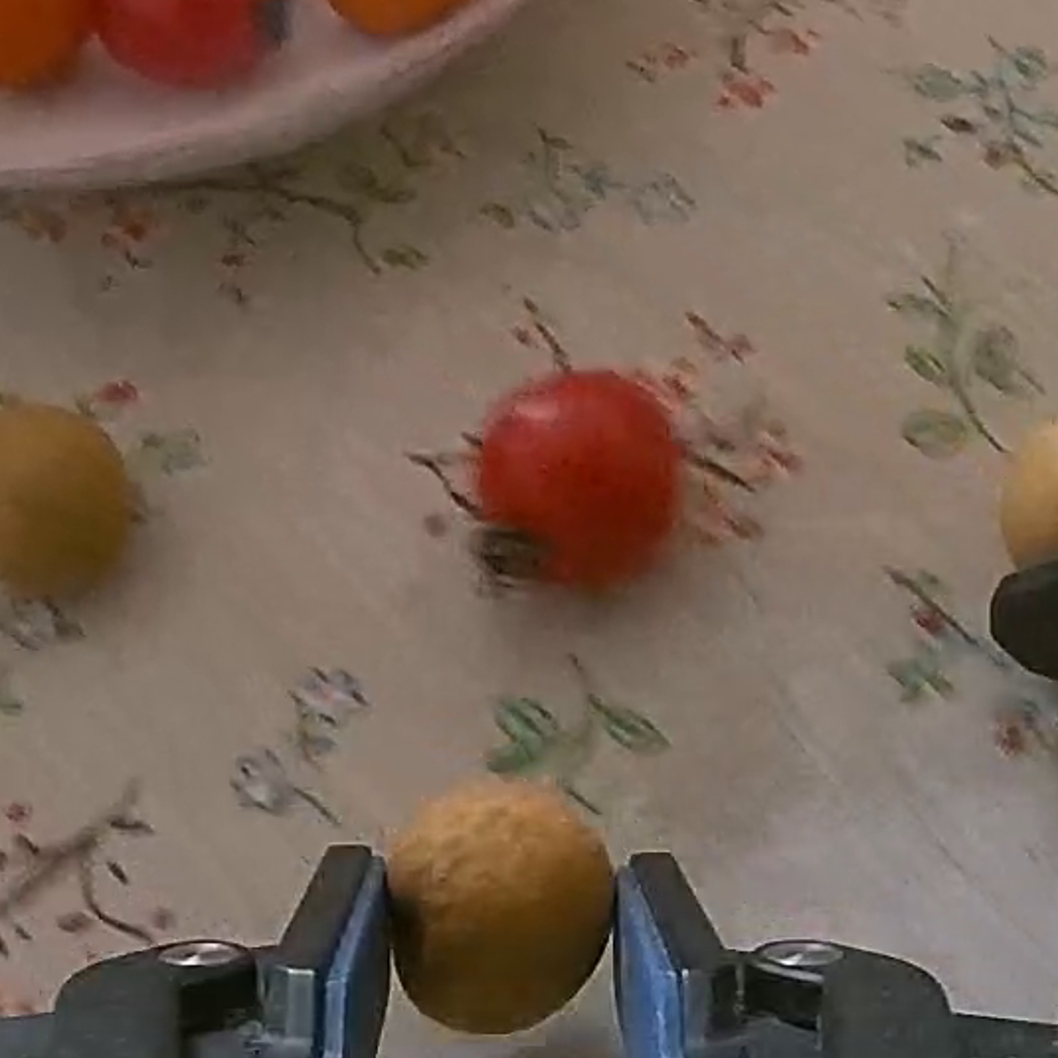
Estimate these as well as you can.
Query: Is the breadth of the red tomato @ column 574, row 483 smaller than 5.7 cm? (Y/N)
Result: Y
Query: Please compare the red tomato @ column 574, row 483 and the brown fruit @ column 497, row 875 and say which is nearer to the camera. Answer in a sentence.
Result: The brown fruit is in front.
